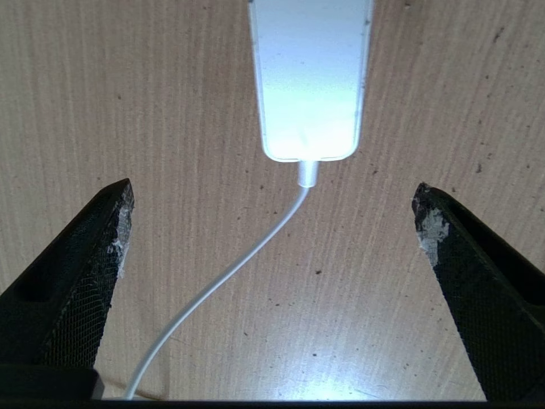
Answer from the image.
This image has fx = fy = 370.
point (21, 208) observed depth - 7.0 in
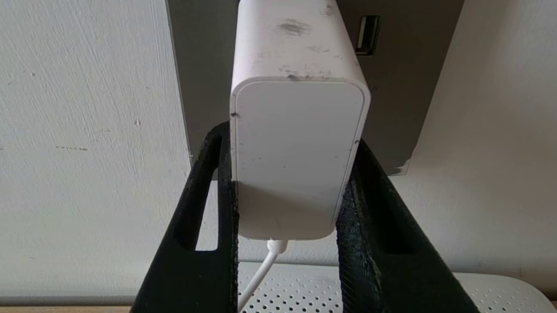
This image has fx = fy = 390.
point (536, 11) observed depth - 5.5 in
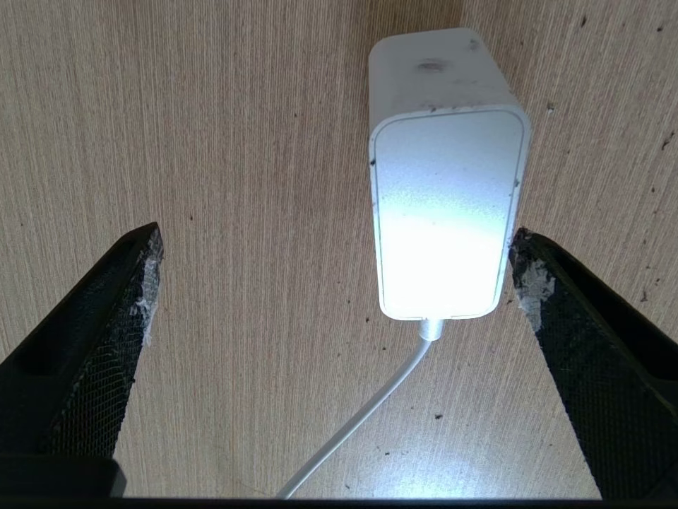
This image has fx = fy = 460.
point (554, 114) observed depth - 5.3 in
